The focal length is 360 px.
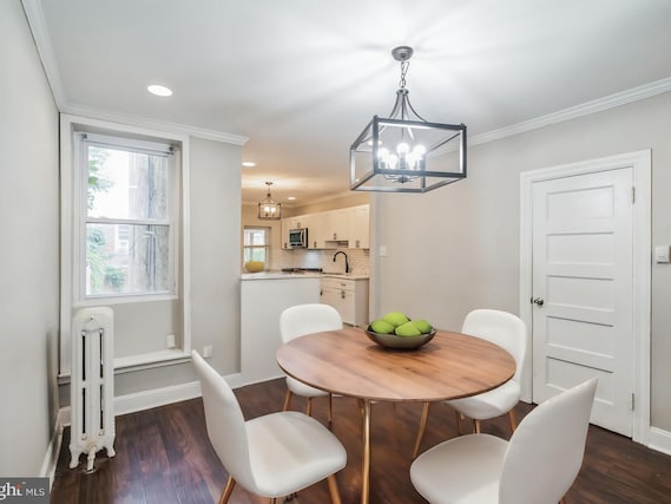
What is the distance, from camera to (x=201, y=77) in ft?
7.36

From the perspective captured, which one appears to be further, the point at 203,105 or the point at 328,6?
the point at 203,105

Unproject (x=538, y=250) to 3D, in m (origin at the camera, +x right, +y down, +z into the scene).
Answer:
(1.68, -0.01, 2.90)

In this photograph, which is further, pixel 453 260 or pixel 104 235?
pixel 453 260

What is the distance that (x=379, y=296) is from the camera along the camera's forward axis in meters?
4.45

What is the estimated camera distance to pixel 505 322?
226 cm

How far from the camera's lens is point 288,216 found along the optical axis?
885 centimetres

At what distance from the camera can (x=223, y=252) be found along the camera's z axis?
338 centimetres

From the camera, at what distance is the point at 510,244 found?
3.09 metres

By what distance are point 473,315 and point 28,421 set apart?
2.55m

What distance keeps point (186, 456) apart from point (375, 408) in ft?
4.58

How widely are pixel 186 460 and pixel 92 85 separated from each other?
96.8 inches

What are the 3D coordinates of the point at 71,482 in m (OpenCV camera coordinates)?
(-1.47, 1.28, 2.03)

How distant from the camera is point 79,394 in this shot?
2.18m

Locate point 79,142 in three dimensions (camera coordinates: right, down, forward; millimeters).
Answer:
(-2020, -867, 2882)

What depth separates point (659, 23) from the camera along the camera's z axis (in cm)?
165

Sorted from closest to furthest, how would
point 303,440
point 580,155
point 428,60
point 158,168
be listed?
point 303,440, point 428,60, point 580,155, point 158,168

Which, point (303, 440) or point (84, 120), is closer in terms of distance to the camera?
point (303, 440)

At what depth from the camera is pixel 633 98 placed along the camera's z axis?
2353 millimetres

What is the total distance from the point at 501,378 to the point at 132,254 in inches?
118

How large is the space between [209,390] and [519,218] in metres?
2.77

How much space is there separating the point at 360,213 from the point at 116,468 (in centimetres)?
447

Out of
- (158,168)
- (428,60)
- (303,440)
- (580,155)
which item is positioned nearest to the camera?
(303,440)
